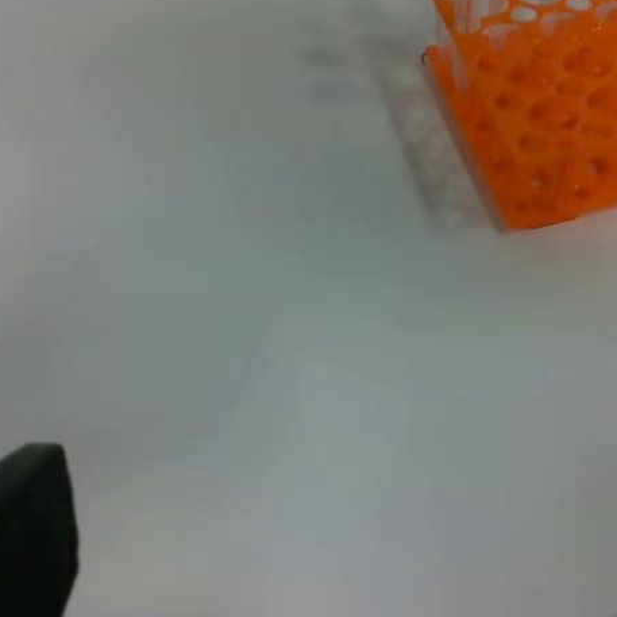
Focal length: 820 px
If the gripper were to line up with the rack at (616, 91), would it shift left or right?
right
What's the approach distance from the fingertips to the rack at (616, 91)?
around 0.329 m
